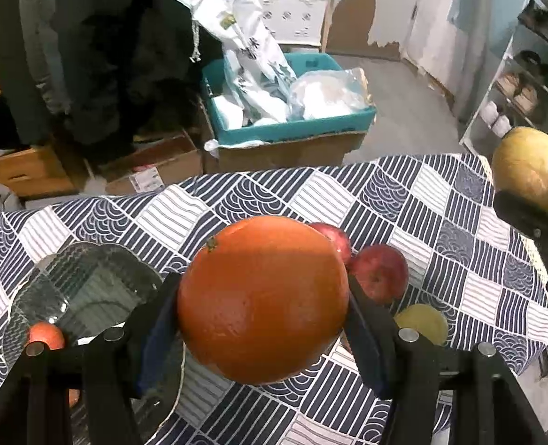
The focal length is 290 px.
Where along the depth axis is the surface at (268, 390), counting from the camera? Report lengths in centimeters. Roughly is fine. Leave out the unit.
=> 26
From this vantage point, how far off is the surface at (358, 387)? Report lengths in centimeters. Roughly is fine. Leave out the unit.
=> 27
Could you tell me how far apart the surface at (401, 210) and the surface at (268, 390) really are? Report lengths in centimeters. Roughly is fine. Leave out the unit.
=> 32
